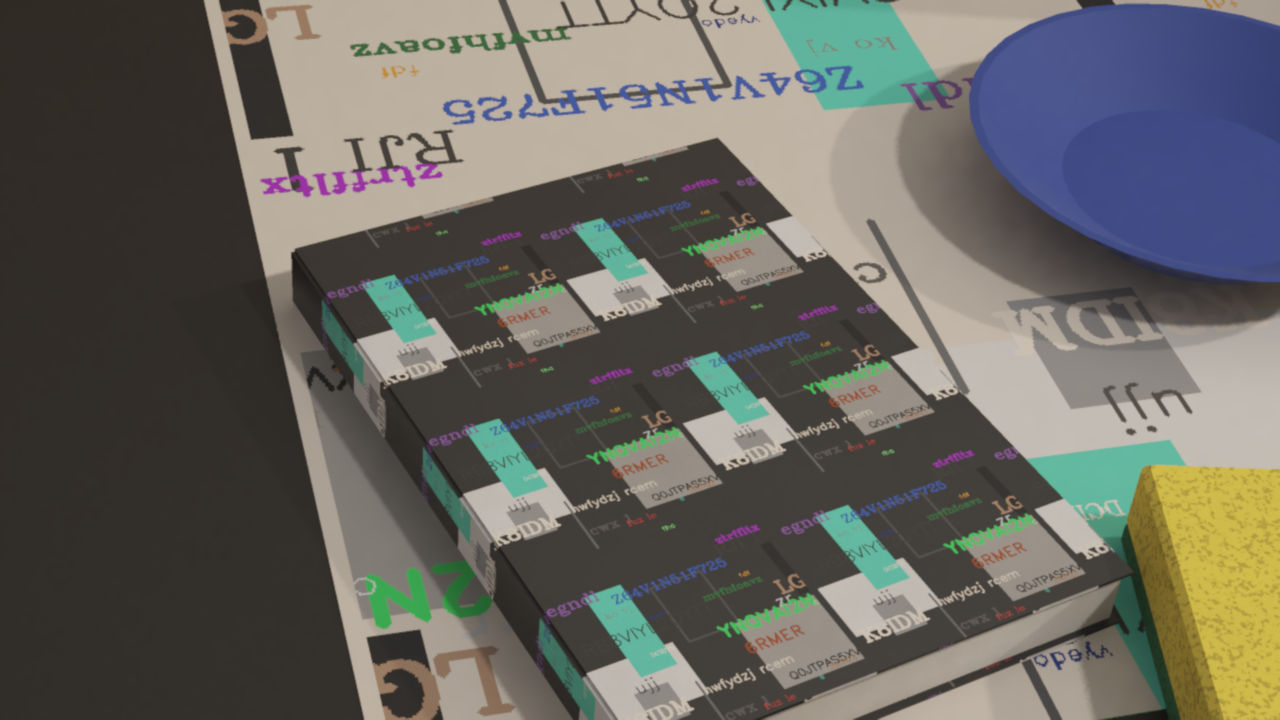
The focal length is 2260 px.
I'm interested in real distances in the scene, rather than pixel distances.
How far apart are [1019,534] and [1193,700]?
6.2cm

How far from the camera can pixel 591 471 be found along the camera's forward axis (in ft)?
1.860

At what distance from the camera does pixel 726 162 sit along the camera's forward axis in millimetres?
674

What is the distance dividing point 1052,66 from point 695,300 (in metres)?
0.179

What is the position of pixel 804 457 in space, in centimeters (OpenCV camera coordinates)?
(4.2, 2.5, 57.6)

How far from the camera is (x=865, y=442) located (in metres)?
0.583

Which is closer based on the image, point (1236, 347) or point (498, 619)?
point (498, 619)

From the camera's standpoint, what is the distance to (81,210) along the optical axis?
664mm

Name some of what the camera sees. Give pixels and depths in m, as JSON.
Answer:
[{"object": "book", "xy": [698, 451], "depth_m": 0.575}]

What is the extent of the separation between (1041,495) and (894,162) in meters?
0.172

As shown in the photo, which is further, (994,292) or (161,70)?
(161,70)

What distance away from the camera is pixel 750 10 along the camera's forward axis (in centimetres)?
77.6

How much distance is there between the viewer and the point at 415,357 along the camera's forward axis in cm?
59.5

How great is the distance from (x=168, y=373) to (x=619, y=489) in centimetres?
13.5

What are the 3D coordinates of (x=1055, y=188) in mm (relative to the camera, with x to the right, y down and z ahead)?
(128, -53, 695)

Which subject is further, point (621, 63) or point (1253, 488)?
point (621, 63)

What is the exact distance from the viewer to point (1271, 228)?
0.693 metres

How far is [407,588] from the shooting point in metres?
0.557
